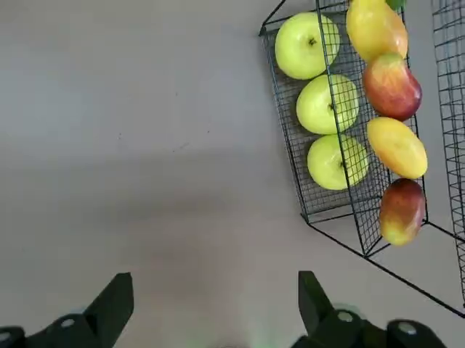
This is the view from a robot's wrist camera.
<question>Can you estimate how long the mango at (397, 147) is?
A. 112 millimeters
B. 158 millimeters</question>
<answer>A</answer>
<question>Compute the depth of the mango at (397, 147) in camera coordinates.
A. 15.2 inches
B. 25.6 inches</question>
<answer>A</answer>
